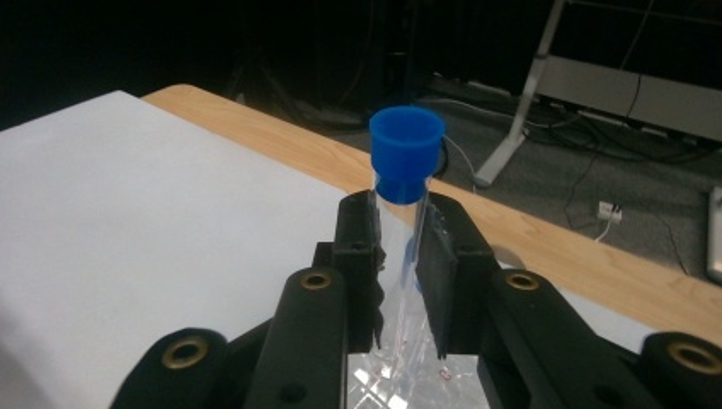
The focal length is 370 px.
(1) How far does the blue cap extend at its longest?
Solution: About 19 millimetres
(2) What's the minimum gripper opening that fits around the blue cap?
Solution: About 12 millimetres
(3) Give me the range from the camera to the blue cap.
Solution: About 65 millimetres
